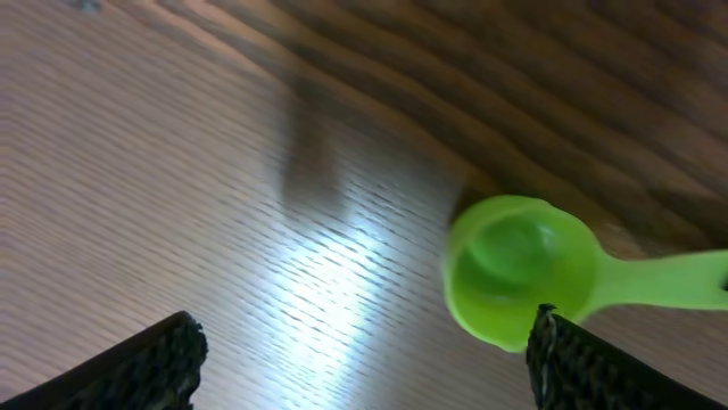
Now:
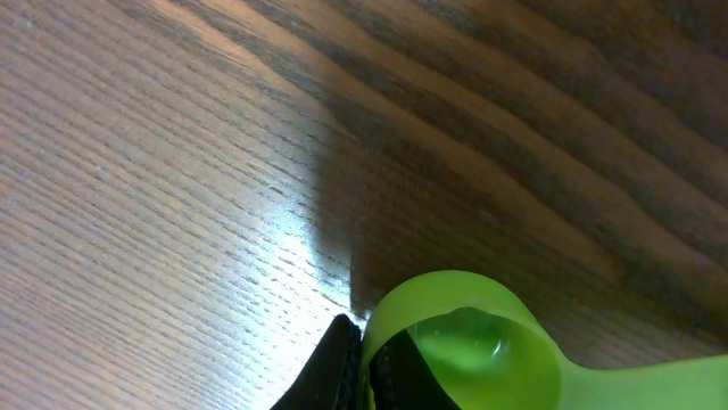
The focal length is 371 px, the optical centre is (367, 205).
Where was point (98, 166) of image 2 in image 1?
[121, 138]
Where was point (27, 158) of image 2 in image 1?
[67, 135]
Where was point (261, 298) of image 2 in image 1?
[245, 235]
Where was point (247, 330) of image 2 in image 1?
[237, 264]
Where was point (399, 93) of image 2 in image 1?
[339, 72]
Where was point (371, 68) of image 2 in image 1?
[318, 55]
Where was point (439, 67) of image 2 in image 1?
[365, 52]
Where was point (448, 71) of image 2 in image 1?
[371, 54]
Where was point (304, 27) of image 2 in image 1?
[269, 28]
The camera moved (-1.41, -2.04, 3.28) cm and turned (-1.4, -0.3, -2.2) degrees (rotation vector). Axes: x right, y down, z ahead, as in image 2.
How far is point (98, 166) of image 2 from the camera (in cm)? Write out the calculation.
Match in image 1: (121, 138)
Lens distortion: small
Corrected for the turn = (121, 138) rotated by (1.4, 0.3, 2.2) degrees = (125, 119)
Disparity in y = 119 - 166 = -47 px
Pixels from centre = 119 - 205 = -86 px
Depth = (focal length * move down - pixels from centre * move ahead) / disparity = (371 * (-2.04) - (-86) * 3.28) / (-47) = (-756.84 - (-282.08)) / (-47) = -474.76 / (-47) = 10.1 cm
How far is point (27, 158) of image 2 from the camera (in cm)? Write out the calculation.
Match in image 1: (67, 135)
Lens distortion: small
Corrected for the turn = (67, 135) rotated by (1.4, 0.3, 2.2) degrees = (72, 114)
Disparity in x = 72 - 27 = 45 px
Pixels from centre = 72 - 367 = -295 px
Depth = (focal length * move right - pixels from centre * move ahead) / disparity = (371 * (-1.41) - (-295) * 3.28) / 45 = (-523.11 - (-967.6)) / 45 = 444.49 / 45 = 9.9 cm
